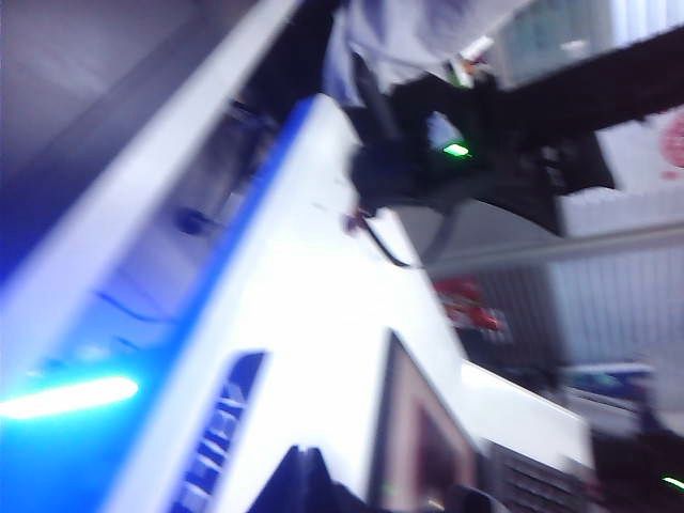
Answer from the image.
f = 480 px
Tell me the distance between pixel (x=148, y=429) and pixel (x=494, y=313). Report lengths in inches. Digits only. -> 103.8
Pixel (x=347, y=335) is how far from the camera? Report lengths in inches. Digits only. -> 14.6
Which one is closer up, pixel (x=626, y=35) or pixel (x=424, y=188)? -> pixel (x=424, y=188)
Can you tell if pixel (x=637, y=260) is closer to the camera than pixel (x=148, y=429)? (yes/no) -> no
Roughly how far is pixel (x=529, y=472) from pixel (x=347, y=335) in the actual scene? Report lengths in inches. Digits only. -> 14.1
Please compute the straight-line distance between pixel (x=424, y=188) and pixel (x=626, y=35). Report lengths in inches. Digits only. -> 66.6
